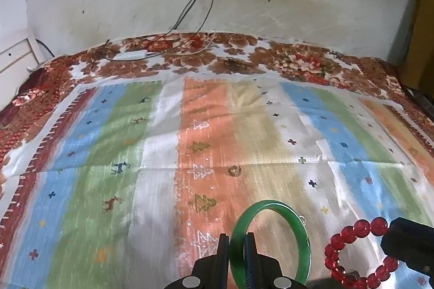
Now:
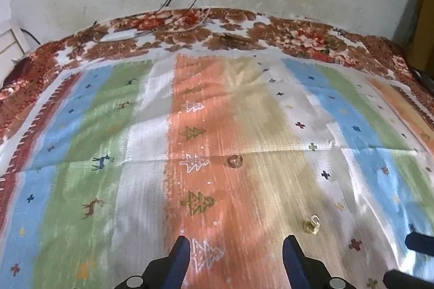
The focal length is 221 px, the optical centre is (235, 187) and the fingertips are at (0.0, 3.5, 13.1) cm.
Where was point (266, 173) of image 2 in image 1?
[261, 181]
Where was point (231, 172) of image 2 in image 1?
[231, 180]
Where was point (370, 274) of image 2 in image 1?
[352, 268]
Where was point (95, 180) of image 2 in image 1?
[114, 182]
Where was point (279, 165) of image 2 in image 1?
[272, 175]
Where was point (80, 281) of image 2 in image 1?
[97, 264]
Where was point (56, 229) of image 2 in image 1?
[77, 221]
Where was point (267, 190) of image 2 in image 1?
[261, 195]
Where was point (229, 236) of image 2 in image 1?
[228, 230]
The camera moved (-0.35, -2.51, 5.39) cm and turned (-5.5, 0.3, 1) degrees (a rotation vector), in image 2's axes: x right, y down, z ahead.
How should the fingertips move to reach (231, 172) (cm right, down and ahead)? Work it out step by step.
Same point in image 1: (231, 180)
Lens distortion: small
Without the rotation = (231, 180) rotated by (5.5, -0.3, -1) degrees = (229, 159)
Parallax in y = 159 - 172 = -13 px
Pixels from centre = 159 - 187 = -28 px
Depth = (focal length × move down - pixels from centre × move ahead) / parallax = (221 × (-2.51) - (-28) × 5.39) / (-13) = (-554.71 - (-150.92)) / (-13) = -403.79 / (-13) = 31.1 cm
Right of the camera = (x - centre x) × depth / focal length = (231 - 235) × 31.1 / 221 = -0.6 cm
Down from the camera = (y - centre y) × depth / focal length = (172 - 187) × 31.1 / 221 = -2.1 cm
Offset = (right, down, depth) - fingertips = (-0.6, -2.1, 31.1) - (0.0, 3.5, 13.1) = (-0.6, -5.6, 18.0) cm
Between the fingers? no
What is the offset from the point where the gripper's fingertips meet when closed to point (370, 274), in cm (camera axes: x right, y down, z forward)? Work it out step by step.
Same point in image 1: (352, 268)
Lens distortion: too large to triangulate
Depth by eye ≈ 22.1 cm
Right of the camera ≈ 16.7 cm
Down from the camera ≈ 10.7 cm
Offset = (right, down, depth) - fingertips = (16.7, 10.7, 22.1) - (0.0, 3.5, 13.1) = (16.7, 7.2, 9.0) cm
Between the fingers? no
